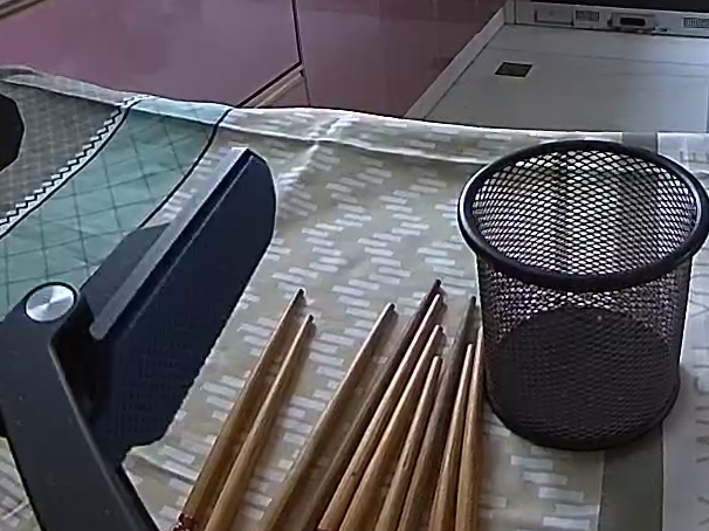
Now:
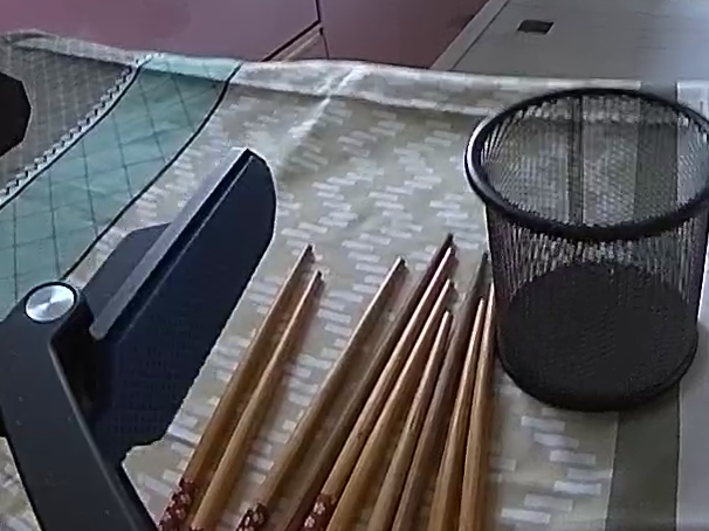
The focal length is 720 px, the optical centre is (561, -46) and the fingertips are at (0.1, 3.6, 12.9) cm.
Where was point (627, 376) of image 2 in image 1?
[612, 417]
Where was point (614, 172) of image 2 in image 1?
[600, 221]
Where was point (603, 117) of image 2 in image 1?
[588, 169]
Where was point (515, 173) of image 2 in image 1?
[503, 221]
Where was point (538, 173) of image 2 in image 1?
[525, 221]
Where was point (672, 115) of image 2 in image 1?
[653, 168]
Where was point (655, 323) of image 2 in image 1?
[639, 367]
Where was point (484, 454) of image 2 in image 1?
[476, 491]
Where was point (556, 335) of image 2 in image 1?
[544, 378]
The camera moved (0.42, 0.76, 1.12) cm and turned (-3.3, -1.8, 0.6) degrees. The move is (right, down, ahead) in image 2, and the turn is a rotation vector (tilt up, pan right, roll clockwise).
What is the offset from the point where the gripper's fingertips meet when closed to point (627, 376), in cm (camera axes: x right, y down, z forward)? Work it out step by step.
In image 1: (612, 417)
Lens distortion: too large to triangulate
Depth ≈ 22.4 cm
Right of the camera ≈ 2.4 cm
Down from the camera ≈ 15.0 cm
Offset = (right, down, depth) - fingertips = (2.4, 15.0, 22.4) - (0.1, 3.6, 12.9) = (2.3, 11.4, 9.5) cm
Is that point where the fingertips would close? no
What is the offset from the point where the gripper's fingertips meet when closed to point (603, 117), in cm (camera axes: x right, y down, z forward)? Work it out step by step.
In image 1: (588, 169)
Lens distortion: small
Without the rotation = (588, 169) rotated by (3.3, 1.8, -0.6) degrees = (612, 124)
Disparity in x = 612 - 603 = 9 px, too small to triangulate
Depth ≈ 26.7 cm
Right of the camera ≈ 1.6 cm
Down from the camera ≈ 6.2 cm
Offset = (right, down, depth) - fingertips = (1.6, 6.2, 26.7) - (0.1, 3.6, 12.9) = (1.5, 2.6, 13.8) cm
Is that point where the fingertips would close? no
